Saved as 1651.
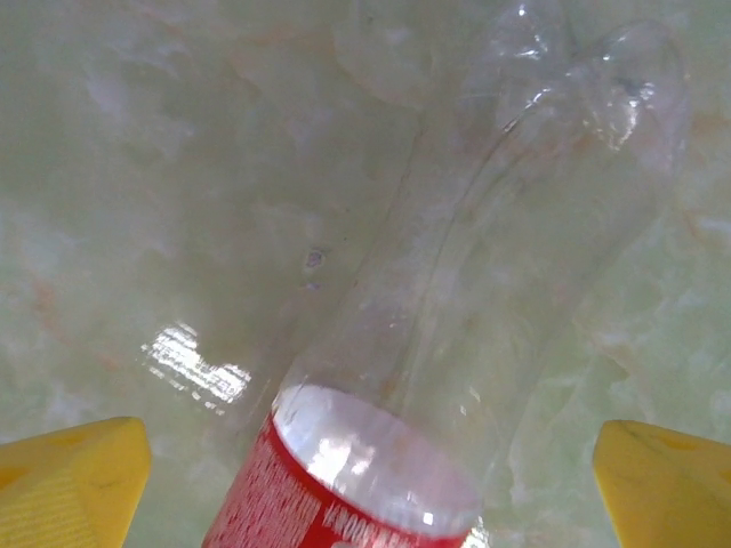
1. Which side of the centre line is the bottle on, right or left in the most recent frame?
right
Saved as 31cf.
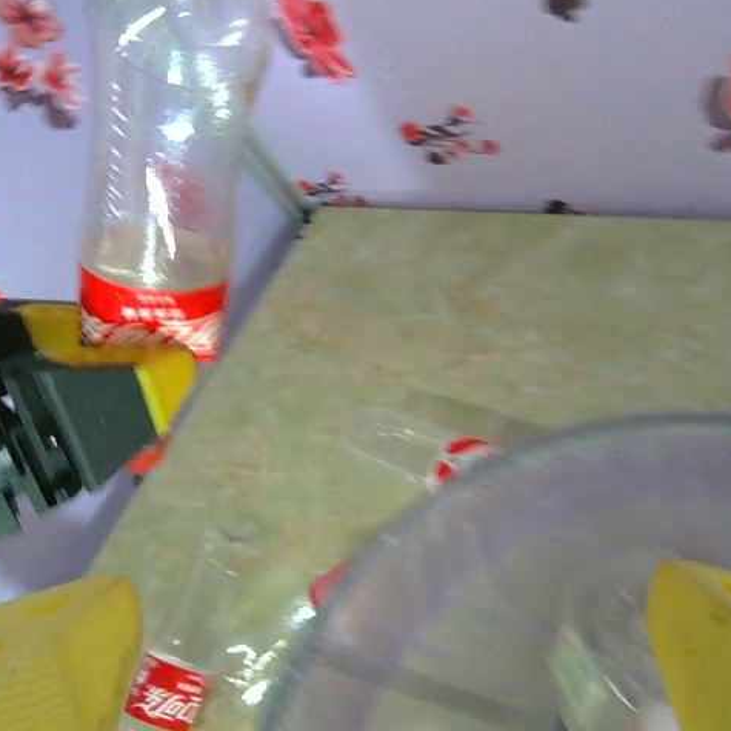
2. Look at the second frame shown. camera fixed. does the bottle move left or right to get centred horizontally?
right
